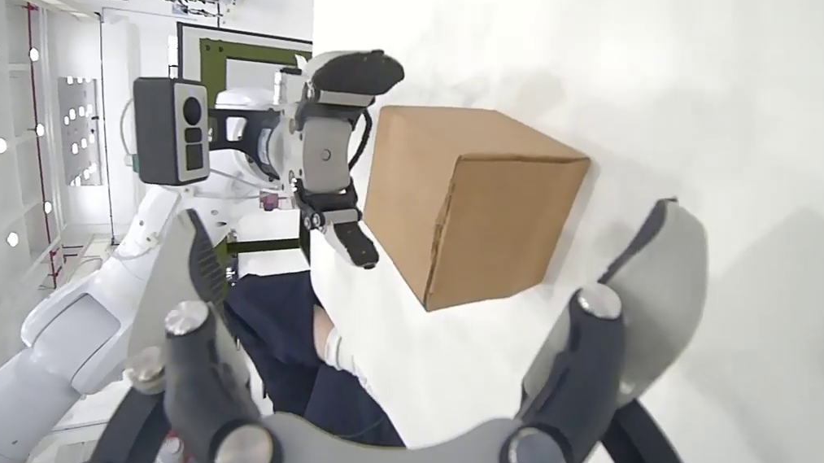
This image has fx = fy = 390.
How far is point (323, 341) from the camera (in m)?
0.722
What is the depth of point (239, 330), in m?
0.786
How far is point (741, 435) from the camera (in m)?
0.132
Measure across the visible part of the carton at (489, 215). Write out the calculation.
Physical span ≈ 11.4 cm
Endpoints: (366, 192), (562, 230)
Span in the image = √((562 - 366)² + (230 - 192)²) = 200 px
